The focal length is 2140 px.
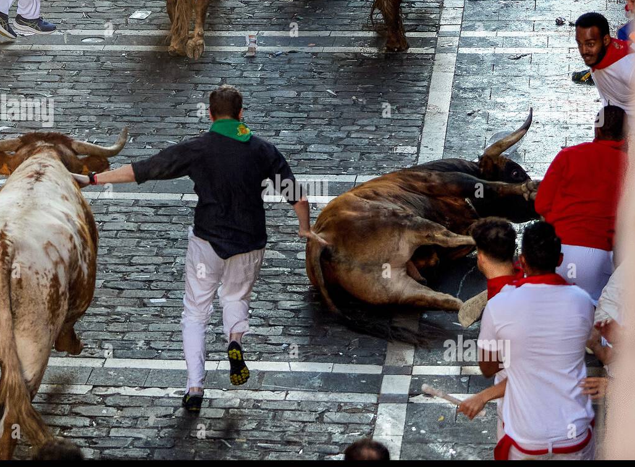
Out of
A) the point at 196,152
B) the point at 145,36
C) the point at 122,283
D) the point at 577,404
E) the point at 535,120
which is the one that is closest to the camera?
the point at 577,404

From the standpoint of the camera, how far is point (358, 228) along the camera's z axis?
659 inches

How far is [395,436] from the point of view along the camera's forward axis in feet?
47.1

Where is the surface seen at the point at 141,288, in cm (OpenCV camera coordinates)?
(-148, 46, 1797)

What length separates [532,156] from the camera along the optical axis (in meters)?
21.1

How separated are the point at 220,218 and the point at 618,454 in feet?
36.4

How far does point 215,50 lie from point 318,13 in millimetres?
2021

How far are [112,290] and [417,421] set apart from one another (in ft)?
13.7

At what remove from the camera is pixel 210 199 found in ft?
47.6

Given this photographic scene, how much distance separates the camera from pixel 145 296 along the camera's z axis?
58.3ft

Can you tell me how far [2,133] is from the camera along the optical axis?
74.7ft

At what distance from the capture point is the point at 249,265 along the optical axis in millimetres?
14826

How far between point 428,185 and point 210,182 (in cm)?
412

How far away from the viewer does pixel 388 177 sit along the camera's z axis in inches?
718

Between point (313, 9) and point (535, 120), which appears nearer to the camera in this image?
point (535, 120)

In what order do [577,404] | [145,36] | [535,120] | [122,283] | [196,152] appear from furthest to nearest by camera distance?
[145,36] → [535,120] → [122,283] → [196,152] → [577,404]

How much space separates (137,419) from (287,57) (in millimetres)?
11204

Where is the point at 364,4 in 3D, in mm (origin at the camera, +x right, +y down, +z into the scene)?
(607, -2987, 27802)

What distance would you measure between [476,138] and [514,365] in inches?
452

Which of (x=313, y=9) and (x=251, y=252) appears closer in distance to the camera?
(x=251, y=252)

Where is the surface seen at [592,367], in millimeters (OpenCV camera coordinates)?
(1955, 954, 15208)

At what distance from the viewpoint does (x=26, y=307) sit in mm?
13001

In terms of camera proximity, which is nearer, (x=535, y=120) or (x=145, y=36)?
(x=535, y=120)
